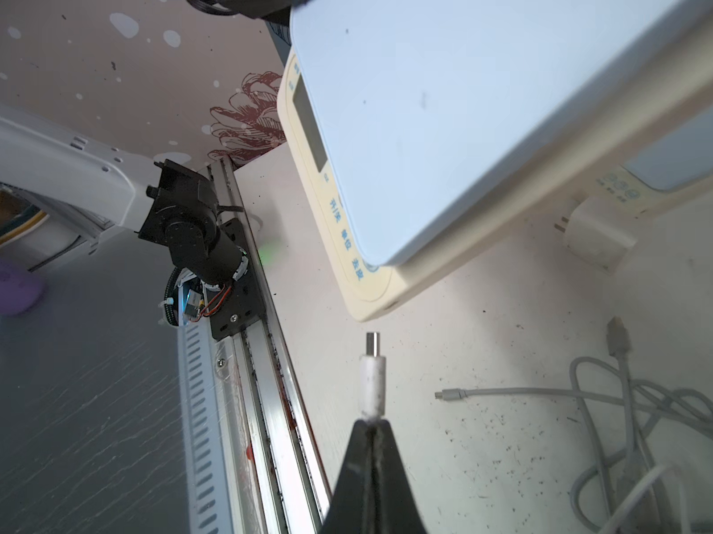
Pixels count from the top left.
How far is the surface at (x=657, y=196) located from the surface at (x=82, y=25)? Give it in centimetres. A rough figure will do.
approximately 78 cm
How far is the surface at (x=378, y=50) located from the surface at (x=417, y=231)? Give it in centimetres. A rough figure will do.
approximately 5 cm
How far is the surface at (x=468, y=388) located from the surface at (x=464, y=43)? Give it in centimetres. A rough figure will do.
approximately 27 cm
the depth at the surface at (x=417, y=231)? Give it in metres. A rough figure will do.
approximately 0.08 m
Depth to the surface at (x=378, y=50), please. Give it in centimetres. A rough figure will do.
approximately 9 cm
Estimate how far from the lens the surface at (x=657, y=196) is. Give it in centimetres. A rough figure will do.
approximately 30 cm
